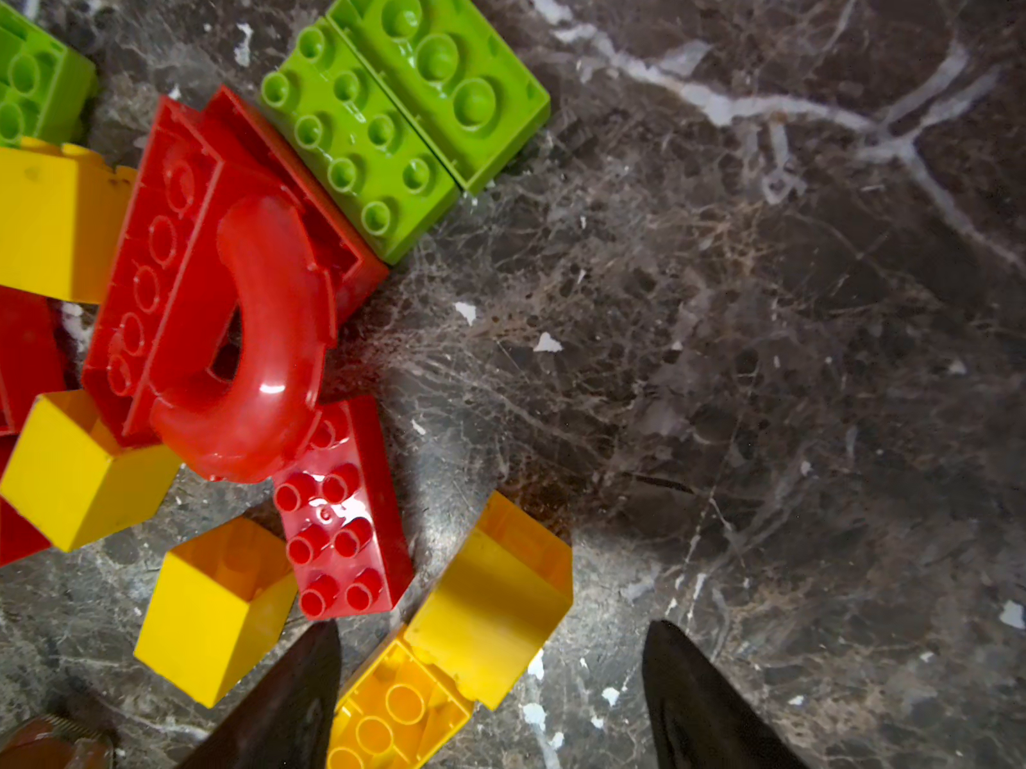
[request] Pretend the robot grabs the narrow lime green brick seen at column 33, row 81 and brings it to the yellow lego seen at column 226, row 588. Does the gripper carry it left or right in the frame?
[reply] right
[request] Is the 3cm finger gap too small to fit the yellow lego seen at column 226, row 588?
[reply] yep
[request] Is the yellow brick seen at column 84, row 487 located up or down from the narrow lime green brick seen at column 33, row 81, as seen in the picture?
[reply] down
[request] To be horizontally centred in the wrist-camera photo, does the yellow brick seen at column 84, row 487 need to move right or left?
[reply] right
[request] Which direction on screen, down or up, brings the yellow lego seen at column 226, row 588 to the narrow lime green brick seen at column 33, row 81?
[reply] up
